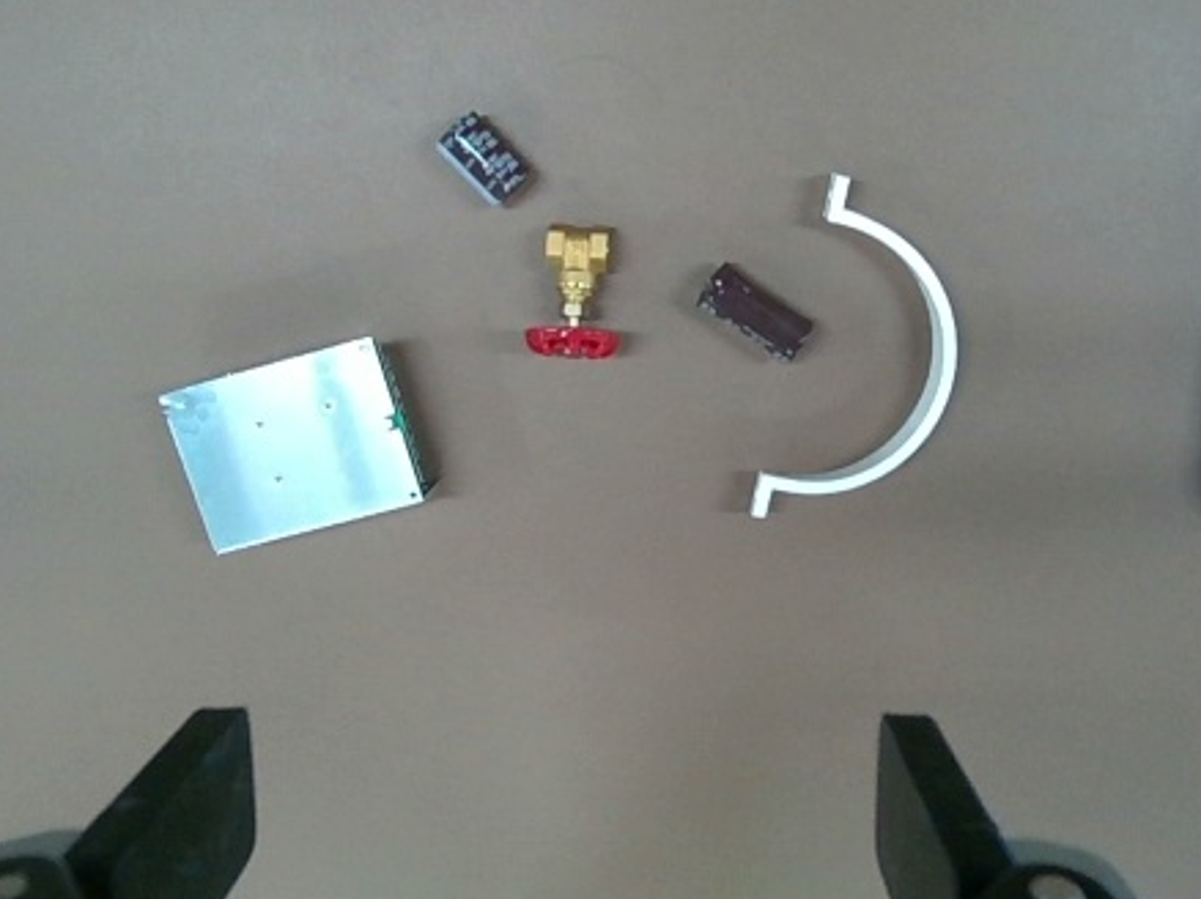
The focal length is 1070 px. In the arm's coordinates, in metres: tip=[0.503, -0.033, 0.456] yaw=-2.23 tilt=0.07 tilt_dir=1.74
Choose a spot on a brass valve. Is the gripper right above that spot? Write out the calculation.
Brass valve: at (577, 294)
Spot straight below the gripper: (649, 368)
Gap right in the picture ≈ -0.039 m
Gap up in the picture ≈ 0.045 m
Picture right, in the arm's axes = (cos(yaw), sin(yaw)) = (cos(-2.23), sin(-2.23)) = (-0.612, -0.790)
Picture up, in the arm's axes = (-sin(yaw), cos(yaw)) = (0.790, -0.612)
Move = gap right × picture right + gap up × picture up = -0.039 × (-0.612, -0.790) + 0.045 × (0.790, -0.612) = (0.059, 0.003) m
Goal = tip + move = (0.503, -0.033) + (0.059, 0.003) = (0.562, -0.030) m
Distance to move = √(0.059² + 0.003²) = 0.059 m
Lined up (within 0.02 m)? 0.059 ≥ 0.02, so no
